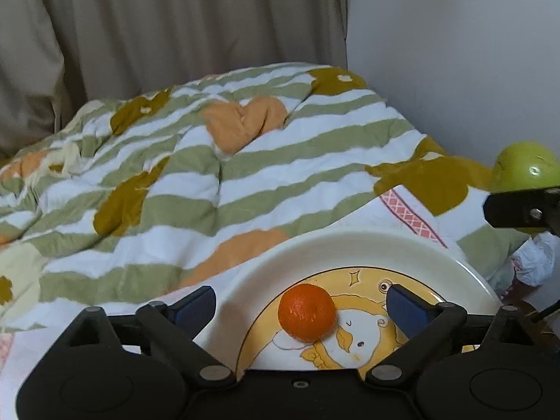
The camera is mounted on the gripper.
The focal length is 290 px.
Question: Keeping the mandarin where it is, which way must the green apple be moved to reach it, right or left?
Answer: left

Question: Does the mandarin have a width above 10 mm?
Answer: yes

Question: Moving the green apple toward the cartoon-printed plate at 378,247: is that a move to the left or to the right in this view?
Answer: left

Question: For moving the cartoon-printed plate at 378,247 to the mandarin, state the direction in the image: up or down.
Answer: down

